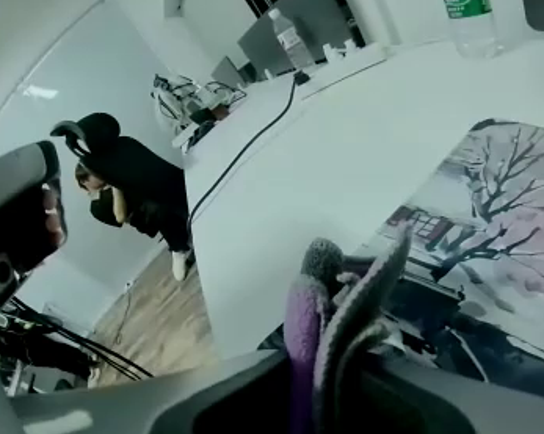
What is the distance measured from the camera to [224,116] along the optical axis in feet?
3.545

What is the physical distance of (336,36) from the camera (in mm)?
567

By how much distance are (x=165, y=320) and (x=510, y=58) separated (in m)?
2.267

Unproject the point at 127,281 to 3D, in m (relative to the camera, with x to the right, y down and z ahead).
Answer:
(-1.856, 0.777, 2.828)

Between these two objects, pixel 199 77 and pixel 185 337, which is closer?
pixel 185 337

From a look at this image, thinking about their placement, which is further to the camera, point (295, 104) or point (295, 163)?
point (295, 104)

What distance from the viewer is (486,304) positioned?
84 mm

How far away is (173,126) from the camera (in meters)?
1.635

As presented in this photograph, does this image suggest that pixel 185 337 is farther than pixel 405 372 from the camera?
Yes

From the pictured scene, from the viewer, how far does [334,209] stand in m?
0.206

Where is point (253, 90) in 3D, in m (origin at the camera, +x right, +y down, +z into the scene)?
(-0.117, -0.676, 1.214)

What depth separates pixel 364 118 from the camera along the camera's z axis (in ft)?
0.944

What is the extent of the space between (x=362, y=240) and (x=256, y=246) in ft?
0.378

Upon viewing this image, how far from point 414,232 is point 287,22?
0.770 m

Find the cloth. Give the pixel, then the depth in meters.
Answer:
[303, 375], 0.085 meters

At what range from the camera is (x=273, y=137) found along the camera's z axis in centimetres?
44.8

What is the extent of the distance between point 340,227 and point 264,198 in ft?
0.446

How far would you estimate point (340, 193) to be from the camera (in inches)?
8.46
